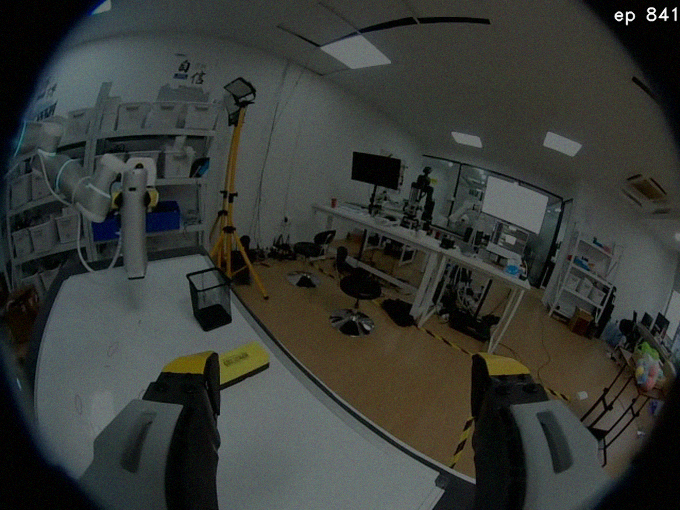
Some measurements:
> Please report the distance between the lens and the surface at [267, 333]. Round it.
42cm
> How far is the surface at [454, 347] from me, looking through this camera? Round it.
168cm
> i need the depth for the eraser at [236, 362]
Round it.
30cm
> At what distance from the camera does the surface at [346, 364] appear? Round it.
136cm
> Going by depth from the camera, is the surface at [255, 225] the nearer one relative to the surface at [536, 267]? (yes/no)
Yes
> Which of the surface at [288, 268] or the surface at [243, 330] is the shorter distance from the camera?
The surface at [243, 330]
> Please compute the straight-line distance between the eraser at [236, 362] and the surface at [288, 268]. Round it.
233cm
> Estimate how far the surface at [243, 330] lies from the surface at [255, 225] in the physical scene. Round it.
254cm
